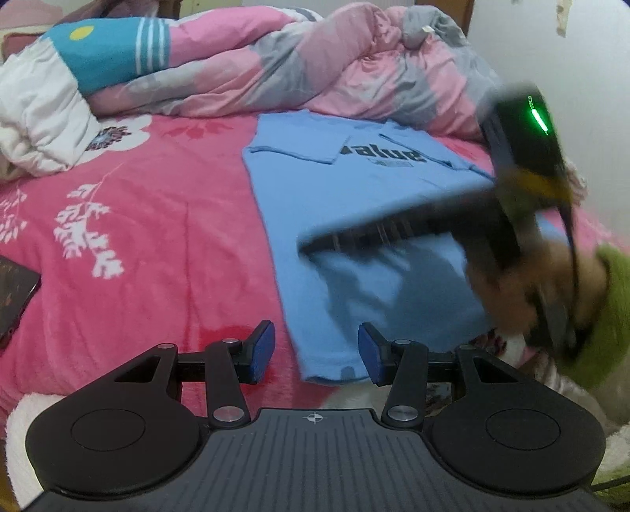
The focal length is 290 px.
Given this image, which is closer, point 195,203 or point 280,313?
point 280,313

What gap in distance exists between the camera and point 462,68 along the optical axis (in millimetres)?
665

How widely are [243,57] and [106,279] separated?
0.550 meters

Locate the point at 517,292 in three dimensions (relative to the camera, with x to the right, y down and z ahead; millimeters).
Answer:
(118, 19, 143)

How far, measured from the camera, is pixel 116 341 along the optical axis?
150 millimetres

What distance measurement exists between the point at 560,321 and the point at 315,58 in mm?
648

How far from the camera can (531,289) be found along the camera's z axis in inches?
5.42

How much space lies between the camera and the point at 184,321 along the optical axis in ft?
0.565

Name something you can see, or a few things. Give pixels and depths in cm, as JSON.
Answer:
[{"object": "rumpled pink-and-grey quilt", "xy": [315, 71], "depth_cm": 55.9}, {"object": "blue T-shirt", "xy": [354, 205], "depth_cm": 30.7}]

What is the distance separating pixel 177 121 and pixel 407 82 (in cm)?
52.4

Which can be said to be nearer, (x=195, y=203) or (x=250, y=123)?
(x=195, y=203)

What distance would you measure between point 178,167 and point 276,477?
14.26 inches

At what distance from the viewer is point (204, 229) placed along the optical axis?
0.237 meters

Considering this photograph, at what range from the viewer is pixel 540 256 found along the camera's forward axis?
0.133 metres

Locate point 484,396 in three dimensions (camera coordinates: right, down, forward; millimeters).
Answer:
(43, 35, 61)

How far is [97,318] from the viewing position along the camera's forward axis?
154 millimetres

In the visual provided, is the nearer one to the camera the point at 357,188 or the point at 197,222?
the point at 197,222

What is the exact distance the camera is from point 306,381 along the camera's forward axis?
0.526 ft
